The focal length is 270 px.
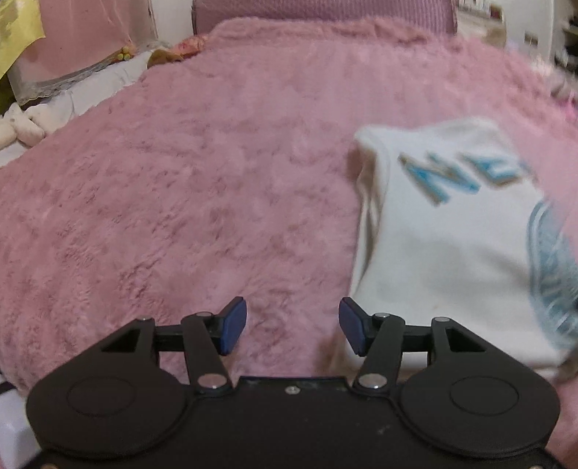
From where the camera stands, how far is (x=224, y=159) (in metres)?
0.362

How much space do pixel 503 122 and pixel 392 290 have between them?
0.559m

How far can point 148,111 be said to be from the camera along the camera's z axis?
1.879 feet

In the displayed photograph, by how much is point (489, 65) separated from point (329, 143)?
112.5 centimetres

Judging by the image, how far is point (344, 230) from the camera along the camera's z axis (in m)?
0.260

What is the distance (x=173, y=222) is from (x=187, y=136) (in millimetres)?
225

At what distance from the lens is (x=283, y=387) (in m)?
0.061

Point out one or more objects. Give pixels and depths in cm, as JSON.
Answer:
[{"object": "bedspread", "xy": [177, 217], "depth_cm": 28.7}]

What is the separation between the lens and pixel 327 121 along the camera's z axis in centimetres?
42.6

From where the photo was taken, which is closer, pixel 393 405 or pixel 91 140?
pixel 393 405

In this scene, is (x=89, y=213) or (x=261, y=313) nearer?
(x=261, y=313)

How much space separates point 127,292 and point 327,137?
0.330 meters

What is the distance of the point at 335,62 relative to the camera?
759mm

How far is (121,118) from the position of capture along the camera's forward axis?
1.885 ft

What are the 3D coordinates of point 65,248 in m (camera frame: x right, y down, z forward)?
(-0.292, 0.017, 0.270)

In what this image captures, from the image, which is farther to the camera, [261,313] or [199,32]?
[199,32]

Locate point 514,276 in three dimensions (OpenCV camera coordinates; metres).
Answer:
(0.200, 0.037, 0.180)

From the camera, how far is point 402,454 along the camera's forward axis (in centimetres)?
3.7
